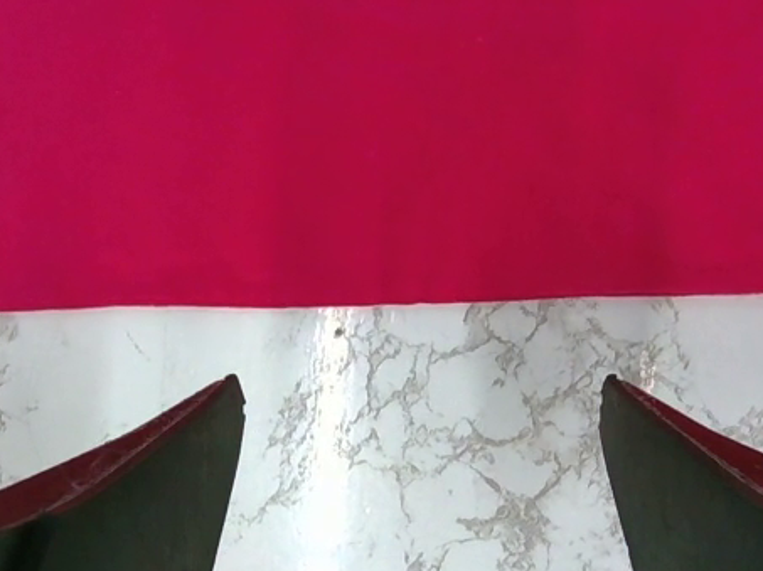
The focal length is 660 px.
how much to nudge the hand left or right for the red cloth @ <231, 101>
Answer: My estimate is 7.6 cm to the left.
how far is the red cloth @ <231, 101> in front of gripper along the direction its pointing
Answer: Something like 15.3 cm.
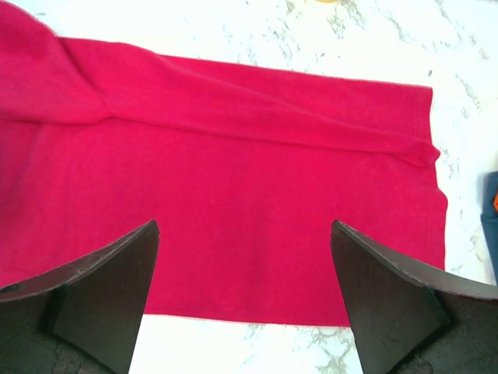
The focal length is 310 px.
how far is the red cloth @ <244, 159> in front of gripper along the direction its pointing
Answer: Something like 19.9 cm.
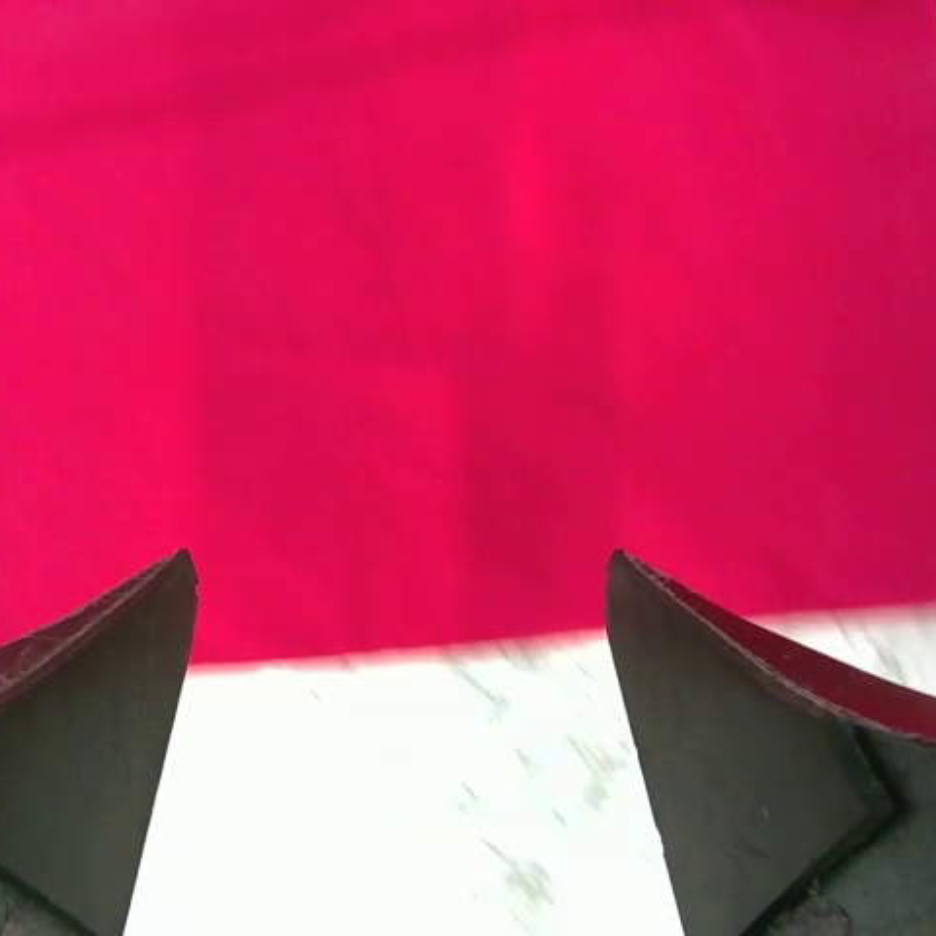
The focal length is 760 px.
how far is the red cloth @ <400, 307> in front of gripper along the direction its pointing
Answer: Something like 13.7 cm.
